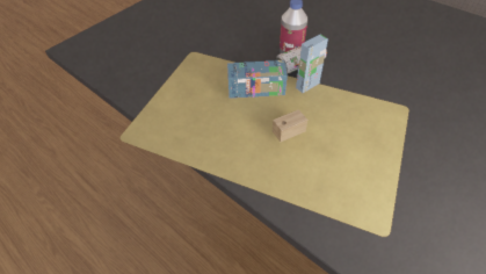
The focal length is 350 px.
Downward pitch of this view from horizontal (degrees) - 51°
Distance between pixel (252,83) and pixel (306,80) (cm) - 13.4 centimetres
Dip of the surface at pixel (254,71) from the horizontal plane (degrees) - 1°
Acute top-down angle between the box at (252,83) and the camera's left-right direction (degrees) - 3°
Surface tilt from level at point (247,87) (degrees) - 90°
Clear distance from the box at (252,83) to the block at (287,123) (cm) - 8.8 centimetres
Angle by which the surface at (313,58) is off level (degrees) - 90°
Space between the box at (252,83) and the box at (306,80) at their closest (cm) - 3.0 centimetres
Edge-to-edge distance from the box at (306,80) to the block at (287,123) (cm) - 9.4 centimetres
